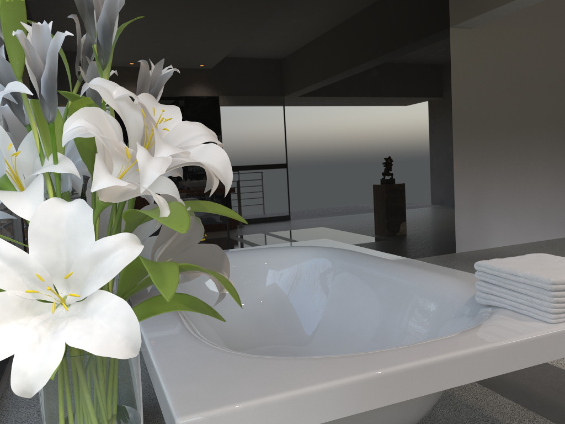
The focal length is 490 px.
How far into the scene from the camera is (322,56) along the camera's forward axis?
444 cm

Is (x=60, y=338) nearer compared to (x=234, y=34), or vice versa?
(x=60, y=338)

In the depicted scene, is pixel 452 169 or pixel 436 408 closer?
pixel 436 408

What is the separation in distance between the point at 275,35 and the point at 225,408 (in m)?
3.80

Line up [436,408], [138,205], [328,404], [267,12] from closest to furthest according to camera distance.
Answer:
1. [328,404]
2. [436,408]
3. [138,205]
4. [267,12]

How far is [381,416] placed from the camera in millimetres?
1406

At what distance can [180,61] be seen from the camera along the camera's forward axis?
397 centimetres

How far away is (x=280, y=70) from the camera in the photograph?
4300mm

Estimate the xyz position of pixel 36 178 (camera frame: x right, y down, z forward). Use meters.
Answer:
(-0.30, -0.04, 0.60)

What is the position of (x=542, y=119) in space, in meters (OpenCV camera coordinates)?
(2.93, -0.99, 5.51)

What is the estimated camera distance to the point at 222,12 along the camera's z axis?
4.08m

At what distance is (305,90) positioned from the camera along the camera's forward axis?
440cm

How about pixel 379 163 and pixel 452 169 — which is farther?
pixel 452 169

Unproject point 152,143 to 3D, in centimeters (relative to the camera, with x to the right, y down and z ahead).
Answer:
(-18, -9, 67)

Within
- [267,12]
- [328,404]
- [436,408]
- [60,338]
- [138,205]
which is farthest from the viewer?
[267,12]

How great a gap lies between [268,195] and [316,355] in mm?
2063

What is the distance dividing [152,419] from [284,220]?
2590 millimetres

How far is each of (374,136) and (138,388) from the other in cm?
423

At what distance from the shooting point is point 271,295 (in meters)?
2.82

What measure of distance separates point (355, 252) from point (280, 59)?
2.28m

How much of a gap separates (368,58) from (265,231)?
1.91 m

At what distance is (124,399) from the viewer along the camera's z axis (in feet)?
2.25

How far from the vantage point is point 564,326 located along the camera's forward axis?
4.39ft
